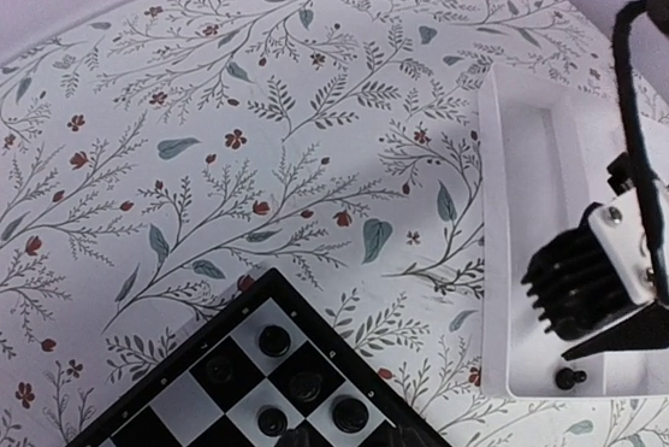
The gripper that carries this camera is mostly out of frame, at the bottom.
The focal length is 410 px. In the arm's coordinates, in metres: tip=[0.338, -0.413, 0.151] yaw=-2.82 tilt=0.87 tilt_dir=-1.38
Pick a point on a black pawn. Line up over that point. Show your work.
Black pawn: at (350, 412)
Going straight down, the gripper lands at: (315, 424)
Gap right in the image ≈ 0.018 m
Gap up in the image ≈ 0.008 m
Image right, in the arm's axes = (cos(yaw), sin(yaw)) = (cos(-2.82), sin(-2.82)) = (-0.949, -0.316)
Image up, in the arm's axes = (-sin(yaw), cos(yaw)) = (0.316, -0.949)
Move = gap right × image right + gap up × image up = 0.018 × (-0.949, -0.316) + 0.008 × (0.316, -0.949) = (-0.015, -0.013) m
Target = tip + move = (0.338, -0.413) + (-0.015, -0.013) = (0.323, -0.426) m
Length of the move = √((-0.015)² + (-0.013)²) = 0.01985 m
Lined up before the move (within 0.02 m)? 0.01985 < 0.02, so yes
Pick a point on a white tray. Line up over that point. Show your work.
White tray: at (551, 137)
Going straight down, the gripper lands at: (315, 424)
Gap right in the image ≈ 0.204 m
Gap up in the image ≈ 0.225 m
Image right, in the arm's axes = (cos(yaw), sin(yaw)) = (cos(-2.82), sin(-2.82)) = (-0.949, -0.316)
Image up, in the arm's axes = (-sin(yaw), cos(yaw)) = (0.316, -0.949)
Move = gap right × image right + gap up × image up = 0.204 × (-0.949, -0.316) + 0.225 × (0.316, -0.949) = (-0.122, -0.278) m
Target = tip + move = (0.338, -0.413) + (-0.122, -0.278) = (0.216, -0.691) m
Length of the move = √((-0.122)² + (-0.278)²) = 0.304 m
Lined up before the move (within 0.02 m)? 0.304 ≥ 0.02, so no
